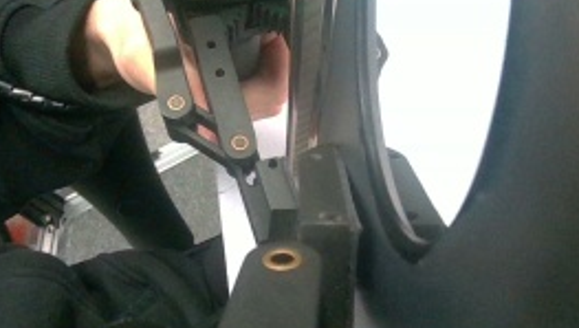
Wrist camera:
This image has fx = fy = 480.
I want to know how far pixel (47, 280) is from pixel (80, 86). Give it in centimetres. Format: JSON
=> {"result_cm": 10.7}
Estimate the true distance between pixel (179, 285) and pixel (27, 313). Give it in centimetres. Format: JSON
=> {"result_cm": 11.3}
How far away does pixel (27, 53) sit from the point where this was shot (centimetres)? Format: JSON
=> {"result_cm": 25.6}
